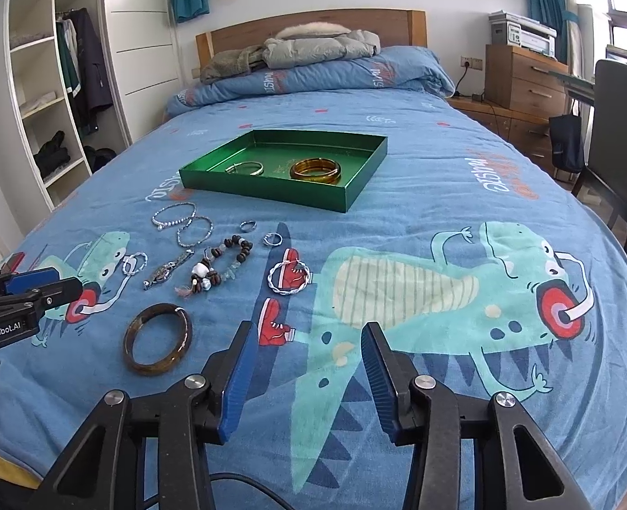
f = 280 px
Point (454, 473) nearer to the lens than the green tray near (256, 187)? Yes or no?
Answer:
yes
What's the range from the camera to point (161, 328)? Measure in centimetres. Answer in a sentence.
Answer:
From where the picture was taken, point (161, 328) is about 23.3 cm away.
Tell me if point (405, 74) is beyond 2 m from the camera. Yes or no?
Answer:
no
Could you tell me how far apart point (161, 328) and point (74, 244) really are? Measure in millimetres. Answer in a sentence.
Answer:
The straight-line distance between point (161, 328) and point (74, 244) is 336 mm.
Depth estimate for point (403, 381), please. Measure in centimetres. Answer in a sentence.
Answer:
The range from the camera to point (403, 381) is 7.7 cm.
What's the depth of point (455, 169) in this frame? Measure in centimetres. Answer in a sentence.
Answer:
In this image, the depth of point (455, 169) is roughly 41.3 cm.
